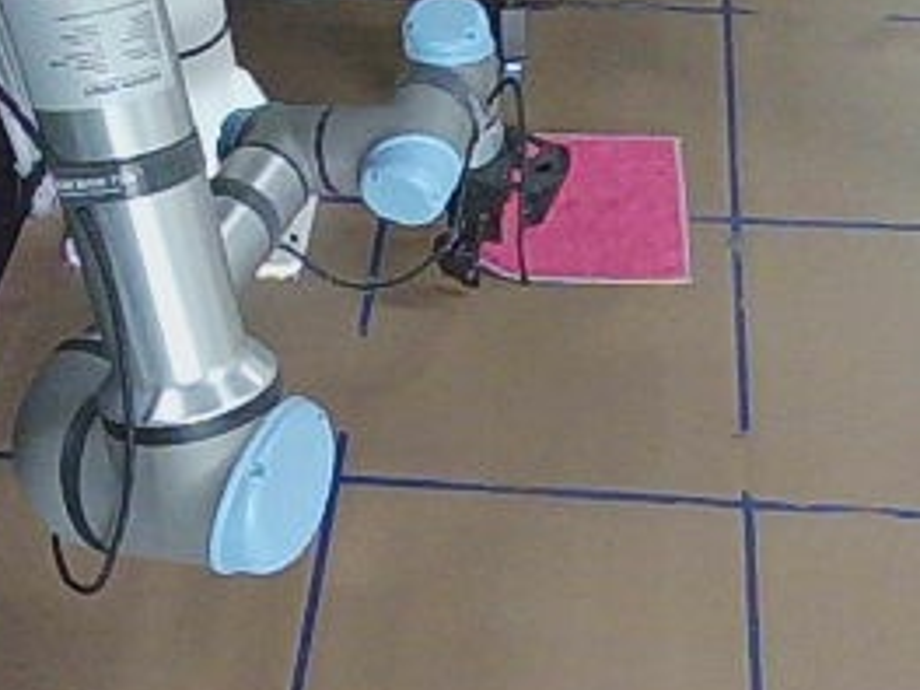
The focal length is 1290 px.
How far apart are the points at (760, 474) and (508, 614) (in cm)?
29.4
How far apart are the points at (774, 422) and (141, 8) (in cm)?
79.7
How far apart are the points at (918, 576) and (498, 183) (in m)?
0.533
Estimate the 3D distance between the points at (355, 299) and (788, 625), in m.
0.584
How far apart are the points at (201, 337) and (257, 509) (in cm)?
10.8
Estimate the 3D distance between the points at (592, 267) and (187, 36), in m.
0.477
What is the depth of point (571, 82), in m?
1.615
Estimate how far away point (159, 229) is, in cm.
72.8
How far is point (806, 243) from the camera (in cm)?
145.5
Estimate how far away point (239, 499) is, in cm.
79.1
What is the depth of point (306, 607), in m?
1.175
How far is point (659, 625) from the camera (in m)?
1.162
